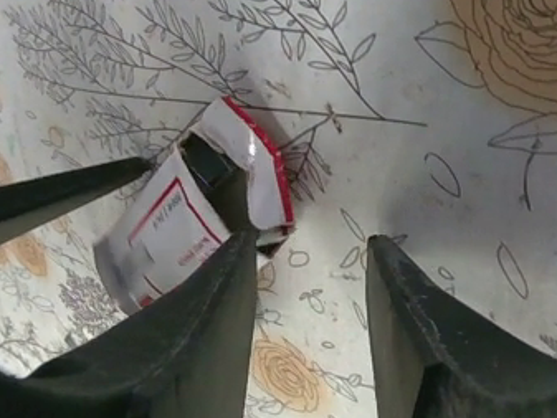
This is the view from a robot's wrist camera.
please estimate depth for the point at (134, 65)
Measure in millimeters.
around 184 mm
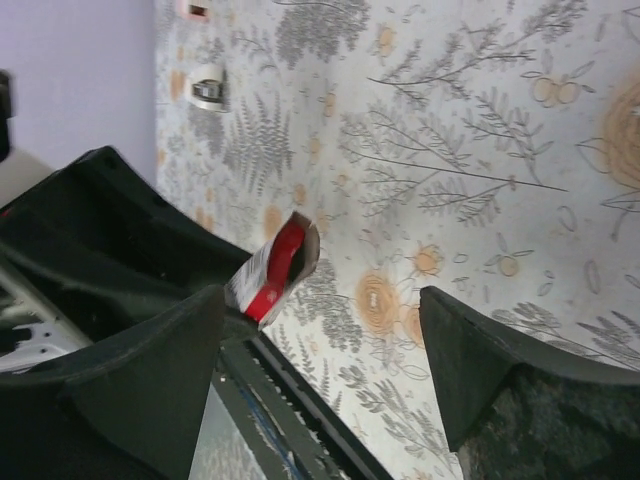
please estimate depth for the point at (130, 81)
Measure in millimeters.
around 700 mm
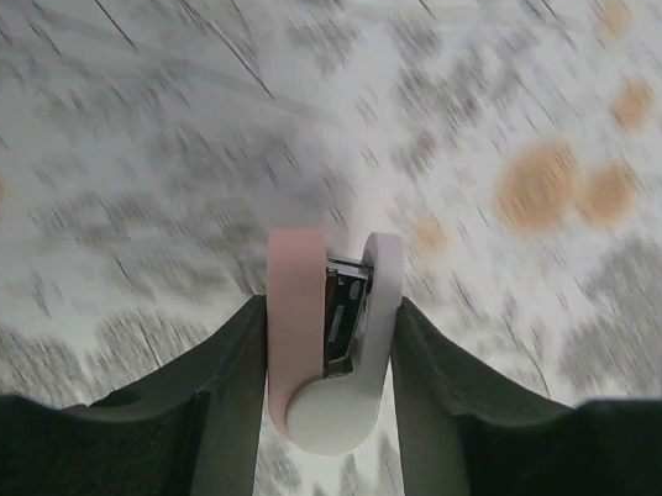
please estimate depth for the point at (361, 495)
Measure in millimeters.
around 224 mm
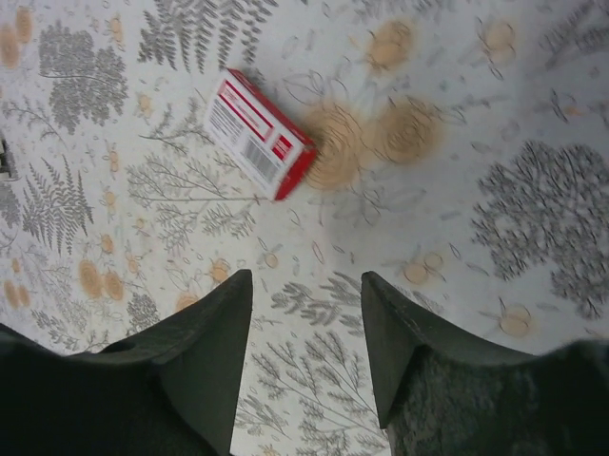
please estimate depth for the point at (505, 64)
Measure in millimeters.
around 145 mm
